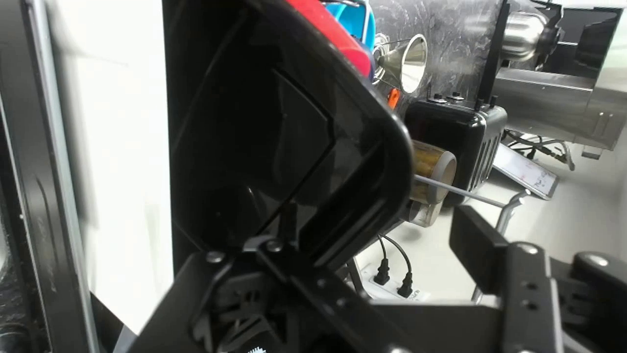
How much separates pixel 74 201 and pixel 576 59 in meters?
1.611

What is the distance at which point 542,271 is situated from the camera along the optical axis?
0.104 metres

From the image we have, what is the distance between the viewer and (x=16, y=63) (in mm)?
189

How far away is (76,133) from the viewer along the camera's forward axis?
0.636 feet

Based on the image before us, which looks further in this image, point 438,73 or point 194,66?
point 438,73

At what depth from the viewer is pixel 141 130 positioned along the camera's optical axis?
153 mm

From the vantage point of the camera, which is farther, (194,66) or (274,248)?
(194,66)

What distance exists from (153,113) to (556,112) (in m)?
1.558

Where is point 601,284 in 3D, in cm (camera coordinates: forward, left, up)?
(10.6, -8.5, -3.1)

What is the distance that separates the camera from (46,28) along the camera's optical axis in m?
0.172

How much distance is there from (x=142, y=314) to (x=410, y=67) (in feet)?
2.195

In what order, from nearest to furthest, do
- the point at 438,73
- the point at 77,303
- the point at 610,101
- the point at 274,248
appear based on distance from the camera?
the point at 274,248 → the point at 77,303 → the point at 438,73 → the point at 610,101

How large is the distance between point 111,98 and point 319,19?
0.117 meters

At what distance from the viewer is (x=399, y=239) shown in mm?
796

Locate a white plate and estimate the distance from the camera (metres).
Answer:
(118, 162), 0.175 metres

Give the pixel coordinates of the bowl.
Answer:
(254,123)

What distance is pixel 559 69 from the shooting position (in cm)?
139.2

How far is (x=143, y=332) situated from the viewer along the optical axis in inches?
3.26

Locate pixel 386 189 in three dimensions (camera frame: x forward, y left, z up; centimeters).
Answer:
(14.5, -2.9, -0.4)
